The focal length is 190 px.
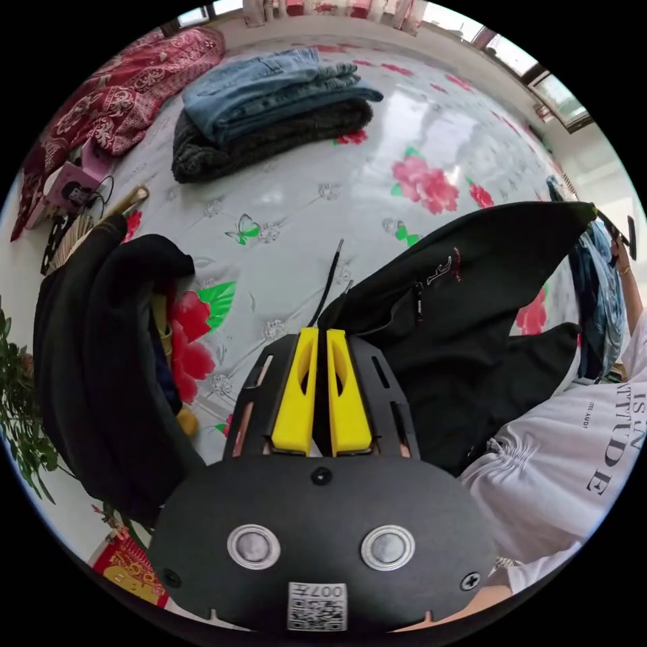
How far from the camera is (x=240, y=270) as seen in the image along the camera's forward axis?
0.316 m

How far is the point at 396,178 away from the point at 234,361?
20.60 inches

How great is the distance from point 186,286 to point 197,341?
11.2cm

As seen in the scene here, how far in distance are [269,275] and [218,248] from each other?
12.4 centimetres

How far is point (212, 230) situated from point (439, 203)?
511 millimetres

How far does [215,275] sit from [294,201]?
211mm

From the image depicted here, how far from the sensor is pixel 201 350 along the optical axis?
0.314m

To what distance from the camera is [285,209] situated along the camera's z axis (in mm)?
319

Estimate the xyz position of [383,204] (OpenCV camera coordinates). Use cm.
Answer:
(11.5, -26.1, 33.4)

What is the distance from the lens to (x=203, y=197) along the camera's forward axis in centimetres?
30.1

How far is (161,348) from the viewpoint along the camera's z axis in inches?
9.63

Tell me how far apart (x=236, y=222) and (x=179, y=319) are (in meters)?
0.223

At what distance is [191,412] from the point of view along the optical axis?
0.314m

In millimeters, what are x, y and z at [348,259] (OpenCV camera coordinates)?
(37, -130, 332)

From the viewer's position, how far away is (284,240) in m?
0.322

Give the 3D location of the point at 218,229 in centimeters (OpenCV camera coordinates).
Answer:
(-21.8, -20.0, 30.9)

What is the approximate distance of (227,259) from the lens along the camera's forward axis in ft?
1.027

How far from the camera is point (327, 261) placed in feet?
1.080
